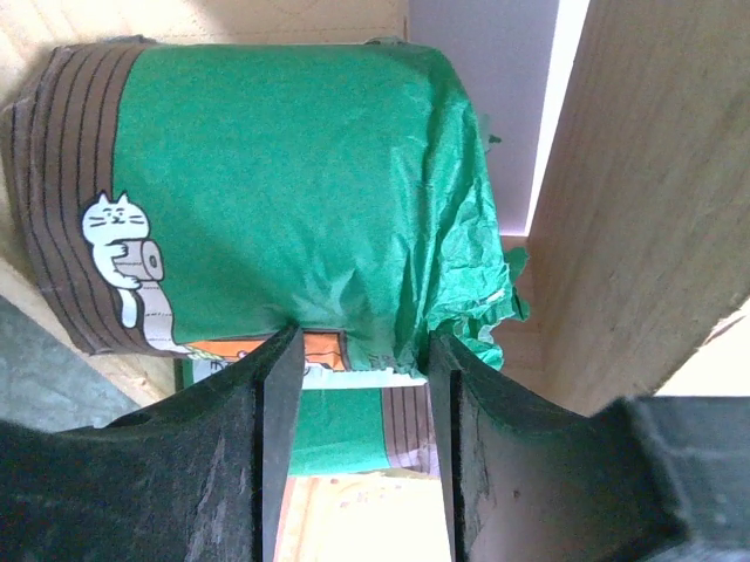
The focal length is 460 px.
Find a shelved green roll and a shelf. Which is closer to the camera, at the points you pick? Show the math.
Shelved green roll: pixel (293, 187), depth ~ 12.6 cm
Shelf: pixel (633, 199), depth ~ 18.0 cm
Comparison: 12.6 < 18.0
Closer: shelved green roll
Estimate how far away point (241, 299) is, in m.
0.137
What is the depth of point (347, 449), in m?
0.200
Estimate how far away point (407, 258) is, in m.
0.129
